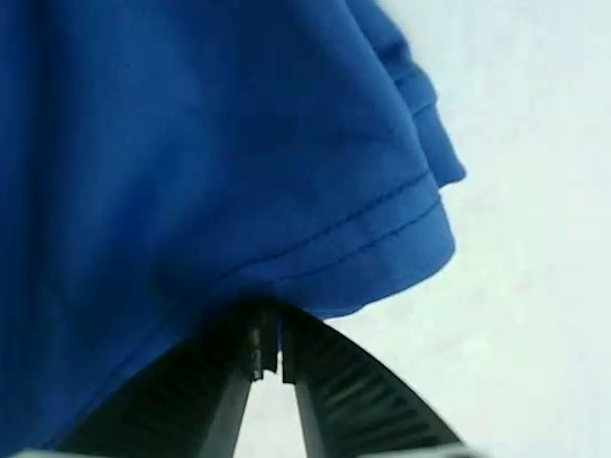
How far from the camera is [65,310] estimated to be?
0.13 m

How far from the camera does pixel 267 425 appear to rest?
150 millimetres

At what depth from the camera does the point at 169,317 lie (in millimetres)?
132

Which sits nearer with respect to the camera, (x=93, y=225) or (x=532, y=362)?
(x=93, y=225)

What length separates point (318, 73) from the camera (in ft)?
0.37

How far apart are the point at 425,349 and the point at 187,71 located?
98 mm

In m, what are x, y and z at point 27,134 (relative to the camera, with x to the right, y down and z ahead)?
(-0.061, -0.021, 0.114)

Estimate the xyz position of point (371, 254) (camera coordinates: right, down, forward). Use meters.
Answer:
(0.016, 0.006, 0.125)

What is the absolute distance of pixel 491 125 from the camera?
13.2 centimetres

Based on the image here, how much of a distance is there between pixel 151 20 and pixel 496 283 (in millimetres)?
110

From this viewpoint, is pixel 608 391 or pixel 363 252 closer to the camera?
pixel 363 252

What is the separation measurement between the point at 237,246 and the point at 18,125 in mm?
55

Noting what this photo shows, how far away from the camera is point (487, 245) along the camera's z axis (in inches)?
5.52

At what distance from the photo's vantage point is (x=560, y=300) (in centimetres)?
14.7

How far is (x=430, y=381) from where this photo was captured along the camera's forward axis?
0.15 metres

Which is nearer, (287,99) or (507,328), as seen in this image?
(287,99)

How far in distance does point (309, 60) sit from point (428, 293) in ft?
0.23

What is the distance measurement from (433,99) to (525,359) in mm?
82

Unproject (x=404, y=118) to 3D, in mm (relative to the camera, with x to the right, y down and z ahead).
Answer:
(22, -25, 117)

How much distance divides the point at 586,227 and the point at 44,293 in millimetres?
143

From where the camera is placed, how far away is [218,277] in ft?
0.42
